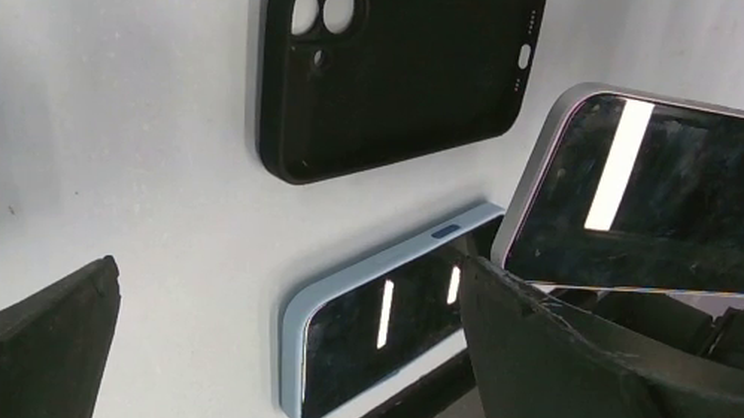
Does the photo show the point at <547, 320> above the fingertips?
no
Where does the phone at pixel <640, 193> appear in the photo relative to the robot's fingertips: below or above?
above
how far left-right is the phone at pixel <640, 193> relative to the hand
0.119 metres to the right
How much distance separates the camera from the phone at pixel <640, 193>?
about 0.194 metres
